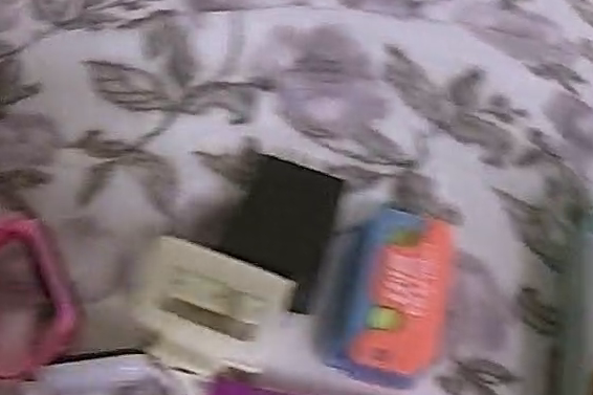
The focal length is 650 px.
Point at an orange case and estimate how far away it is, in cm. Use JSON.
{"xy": [390, 300], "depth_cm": 24.5}
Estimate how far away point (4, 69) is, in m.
0.303
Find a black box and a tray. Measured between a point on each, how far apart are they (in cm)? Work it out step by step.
Black box: pixel (285, 221), depth ≈ 24.7 cm
Tray: pixel (584, 327), depth ≈ 23.7 cm
Gap in the image plane ≈ 12.6 cm
Depth gap = 24.7 - 23.7 = 1.0 cm
Total distance = √(gap in the image plane² + depth gap²) = √(12.6² + 1.0²) = 12.6 cm
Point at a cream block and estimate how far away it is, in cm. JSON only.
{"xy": [206, 305], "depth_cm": 23.4}
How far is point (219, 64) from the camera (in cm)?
30.9
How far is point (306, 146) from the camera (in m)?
0.295
